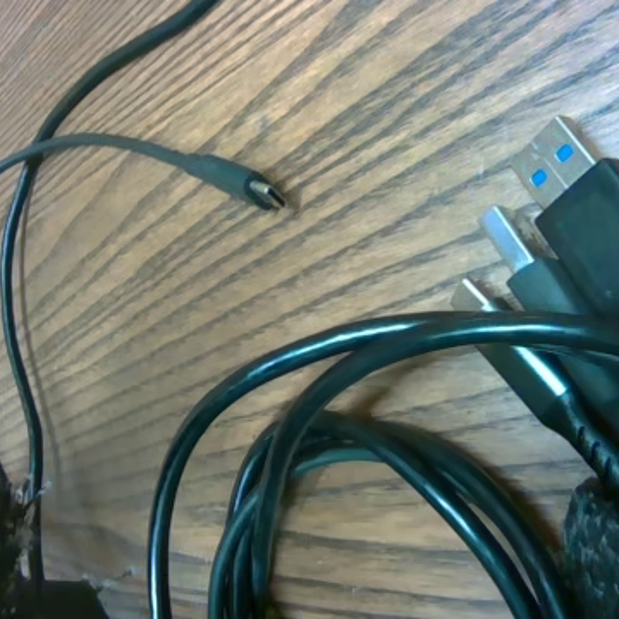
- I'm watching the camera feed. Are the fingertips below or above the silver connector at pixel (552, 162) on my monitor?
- below
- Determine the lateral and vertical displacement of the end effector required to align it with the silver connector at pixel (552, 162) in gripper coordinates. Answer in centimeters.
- right: 5 cm; up: 5 cm
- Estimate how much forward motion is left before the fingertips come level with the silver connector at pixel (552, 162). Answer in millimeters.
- roughly 34 mm
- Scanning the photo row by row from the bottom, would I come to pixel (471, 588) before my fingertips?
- yes
